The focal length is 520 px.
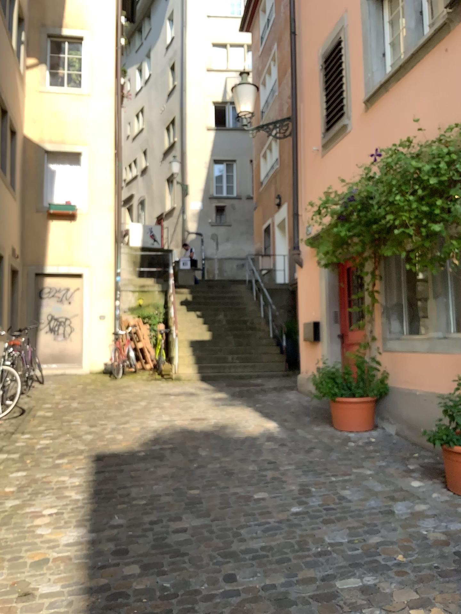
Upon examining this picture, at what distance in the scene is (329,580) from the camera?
255cm

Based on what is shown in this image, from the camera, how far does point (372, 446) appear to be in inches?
187

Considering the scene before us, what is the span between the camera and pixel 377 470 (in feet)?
13.5

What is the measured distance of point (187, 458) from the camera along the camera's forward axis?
4.59 metres

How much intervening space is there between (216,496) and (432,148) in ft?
10.3

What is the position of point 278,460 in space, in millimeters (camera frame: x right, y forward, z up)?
(402, 4449, -1329)

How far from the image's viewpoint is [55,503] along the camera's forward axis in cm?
357

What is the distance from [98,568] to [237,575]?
28.8 inches

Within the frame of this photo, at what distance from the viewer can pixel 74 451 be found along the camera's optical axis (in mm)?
4840

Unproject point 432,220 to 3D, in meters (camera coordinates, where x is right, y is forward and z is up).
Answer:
(1.59, 4.12, 0.67)

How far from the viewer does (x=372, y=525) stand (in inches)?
124

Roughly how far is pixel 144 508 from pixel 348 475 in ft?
5.19

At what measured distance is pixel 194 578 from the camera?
260cm

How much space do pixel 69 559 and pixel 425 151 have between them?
3821 mm

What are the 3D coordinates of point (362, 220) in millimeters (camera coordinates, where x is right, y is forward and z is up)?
(1230, 4883, 794)

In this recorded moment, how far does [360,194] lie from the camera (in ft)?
15.9
